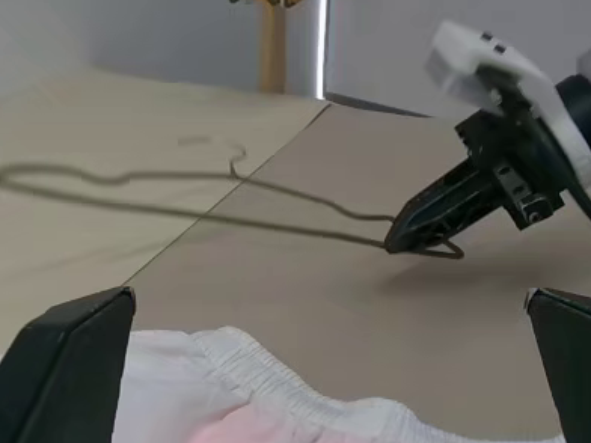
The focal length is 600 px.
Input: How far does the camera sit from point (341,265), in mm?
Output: Approximately 420 millimeters.
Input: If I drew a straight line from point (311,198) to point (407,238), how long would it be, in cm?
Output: That's roughly 15.9 centimeters.
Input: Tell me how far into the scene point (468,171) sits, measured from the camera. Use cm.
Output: It's 35.4 centimeters away.
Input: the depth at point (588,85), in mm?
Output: Roughly 332 millimeters from the viewpoint.
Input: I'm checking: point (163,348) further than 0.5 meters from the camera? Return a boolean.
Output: False
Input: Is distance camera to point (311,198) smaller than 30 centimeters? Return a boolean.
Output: False
